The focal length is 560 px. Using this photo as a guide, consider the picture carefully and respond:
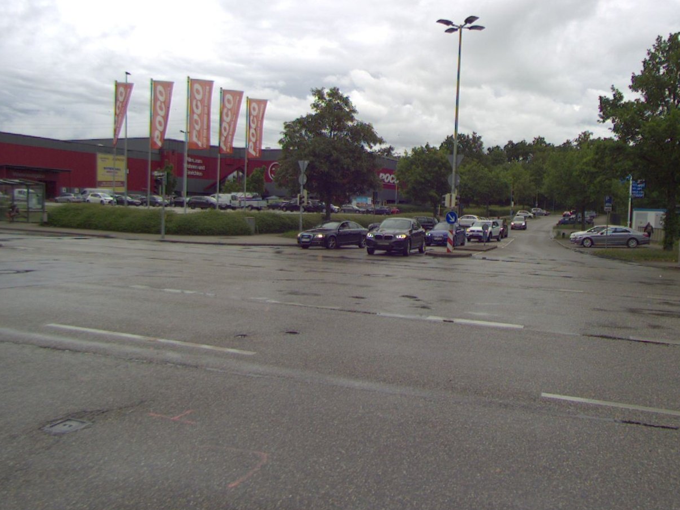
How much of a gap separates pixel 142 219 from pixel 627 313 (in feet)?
97.6

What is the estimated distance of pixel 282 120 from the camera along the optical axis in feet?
124

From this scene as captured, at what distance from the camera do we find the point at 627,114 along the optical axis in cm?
2630

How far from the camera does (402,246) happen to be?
24.1m

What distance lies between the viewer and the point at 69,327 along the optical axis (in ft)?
21.7

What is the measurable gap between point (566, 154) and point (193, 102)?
114 feet

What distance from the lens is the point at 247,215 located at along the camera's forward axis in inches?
1444

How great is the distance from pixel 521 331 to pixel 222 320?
391 cm

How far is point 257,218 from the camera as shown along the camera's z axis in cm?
3838

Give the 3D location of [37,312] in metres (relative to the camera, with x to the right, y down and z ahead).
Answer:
(-3.79, 0.69, 7.39)

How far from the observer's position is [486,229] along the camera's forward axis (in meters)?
41.6

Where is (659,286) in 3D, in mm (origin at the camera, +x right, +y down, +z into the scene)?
(7728, 733, 12942)

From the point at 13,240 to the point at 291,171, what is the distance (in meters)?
18.3

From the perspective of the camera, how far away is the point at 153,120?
35882mm

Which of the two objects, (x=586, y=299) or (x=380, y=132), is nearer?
(x=586, y=299)

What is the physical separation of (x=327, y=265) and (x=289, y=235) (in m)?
16.6

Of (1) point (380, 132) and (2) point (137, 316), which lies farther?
(1) point (380, 132)

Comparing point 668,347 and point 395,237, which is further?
point 395,237

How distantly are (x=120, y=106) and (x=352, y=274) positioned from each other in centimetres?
2882

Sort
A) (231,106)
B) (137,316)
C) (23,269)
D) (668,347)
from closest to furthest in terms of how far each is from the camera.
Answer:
(668,347), (137,316), (23,269), (231,106)

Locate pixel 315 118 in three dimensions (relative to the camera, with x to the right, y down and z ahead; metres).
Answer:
(-1.56, -8.42, 35.68)

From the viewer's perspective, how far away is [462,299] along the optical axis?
388 inches

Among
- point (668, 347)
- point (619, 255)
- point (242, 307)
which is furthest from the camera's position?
point (619, 255)
